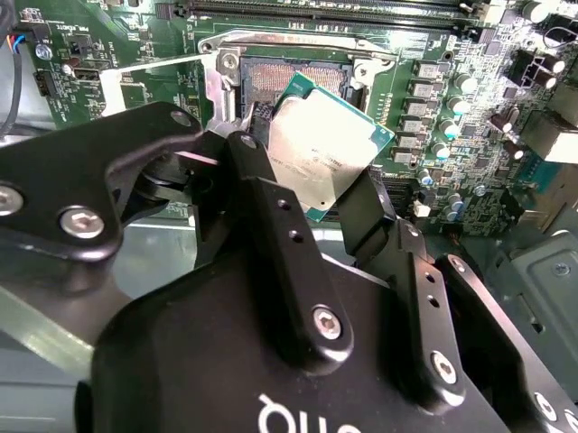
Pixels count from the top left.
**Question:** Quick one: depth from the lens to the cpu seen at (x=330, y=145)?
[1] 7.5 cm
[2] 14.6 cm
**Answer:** [2] 14.6 cm

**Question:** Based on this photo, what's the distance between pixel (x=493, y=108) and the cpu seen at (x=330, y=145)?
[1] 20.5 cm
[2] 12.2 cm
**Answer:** [2] 12.2 cm

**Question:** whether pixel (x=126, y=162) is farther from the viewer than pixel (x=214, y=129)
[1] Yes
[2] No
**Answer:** [2] No

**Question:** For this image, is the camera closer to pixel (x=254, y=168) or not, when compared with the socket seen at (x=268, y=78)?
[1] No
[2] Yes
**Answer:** [2] Yes

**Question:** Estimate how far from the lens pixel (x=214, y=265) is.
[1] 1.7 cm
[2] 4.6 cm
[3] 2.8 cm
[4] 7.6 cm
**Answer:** [4] 7.6 cm

